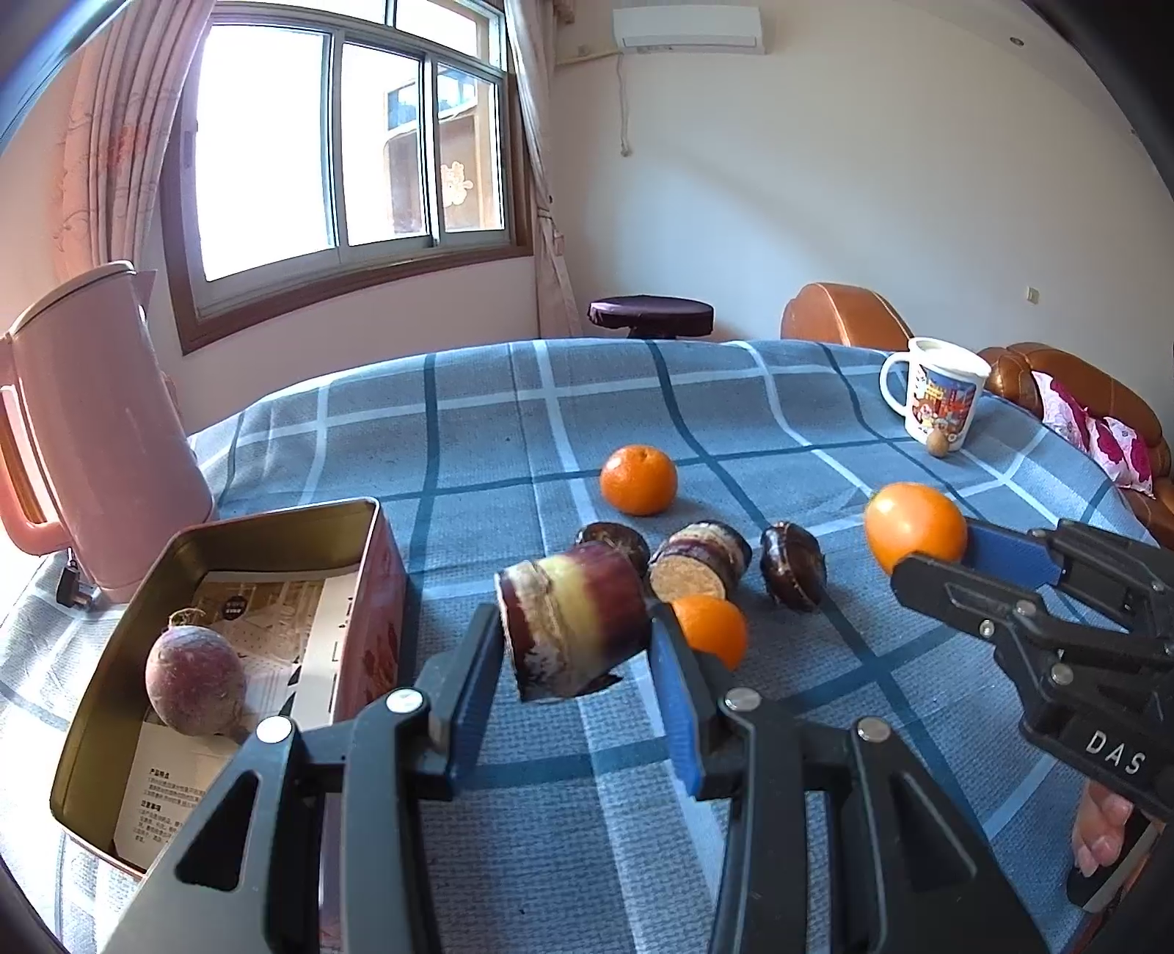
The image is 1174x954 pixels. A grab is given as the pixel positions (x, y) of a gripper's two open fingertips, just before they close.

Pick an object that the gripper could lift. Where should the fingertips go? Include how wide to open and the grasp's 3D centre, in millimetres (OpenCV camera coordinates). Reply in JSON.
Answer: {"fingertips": [[580, 473], [699, 518]], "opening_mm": 88, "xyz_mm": [39, -5, 279]}

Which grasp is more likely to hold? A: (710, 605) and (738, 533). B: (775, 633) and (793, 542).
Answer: B

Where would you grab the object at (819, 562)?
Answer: [[736, 535], [835, 644]]

